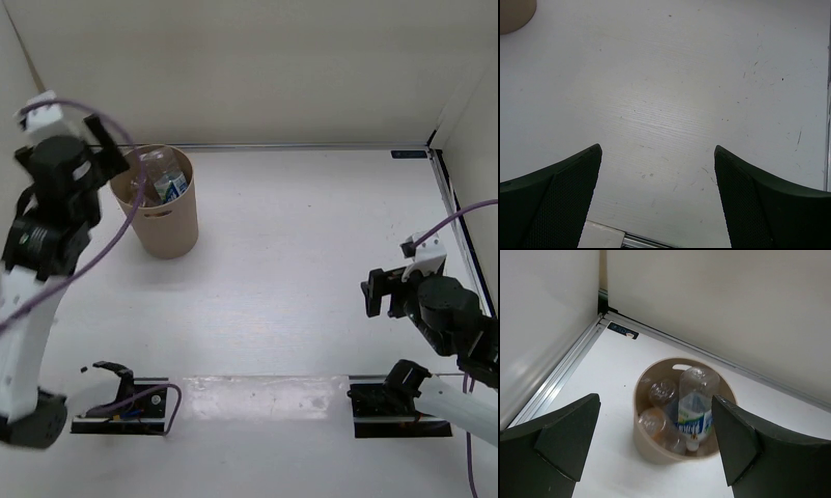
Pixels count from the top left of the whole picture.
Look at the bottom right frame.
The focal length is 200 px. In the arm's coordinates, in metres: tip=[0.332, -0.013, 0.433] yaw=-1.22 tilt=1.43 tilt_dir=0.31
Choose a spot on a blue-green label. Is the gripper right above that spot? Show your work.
Blue-green label: pixel (695, 405)
Where the gripper would land: (621, 467)
Offset right in the picture ≈ 0.116 m
Offset up in the picture ≈ 0.086 m
Picture right, in the arm's axes = (cos(yaw), sin(yaw)) = (cos(-1.22), sin(-1.22)) = (0.344, -0.939)
Picture up, in the arm's axes = (-sin(yaw), cos(yaw)) = (0.939, 0.344)
Move = offset right * picture right + offset up * picture up = 0.116 * (0.344, -0.939) + 0.086 * (0.939, 0.344) = (0.121, -0.079) m
Goal = tip + move = (0.332, -0.013) + (0.121, -0.079) = (0.453, -0.092) m
Distance to move = sqrt(0.121^2 + (-0.079)^2) = 0.145 m
Lined up (within 0.02 m)? 0.145 >= 0.02, so no
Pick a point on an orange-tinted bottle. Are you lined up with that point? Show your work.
Orange-tinted bottle: pixel (652, 423)
Where the gripper would land: (621, 467)
Offset right in the picture ≈ 0.041 m
Offset up in the picture ≈ 0.055 m
Picture right, in the arm's axes = (cos(yaw), sin(yaw)) = (cos(-1.22), sin(-1.22)) = (0.344, -0.939)
Picture up, in the arm's axes = (-sin(yaw), cos(yaw)) = (0.939, 0.344)
Move = offset right * picture right + offset up * picture up = 0.041 * (0.344, -0.939) + 0.055 * (0.939, 0.344) = (0.066, -0.020) m
Goal = tip + move = (0.332, -0.013) + (0.066, -0.020) = (0.398, -0.033) m
Distance to move = sqrt(0.066^2 + (-0.020)^2) = 0.069 m
Lined up (within 0.02 m)? 0.069 >= 0.02, so no
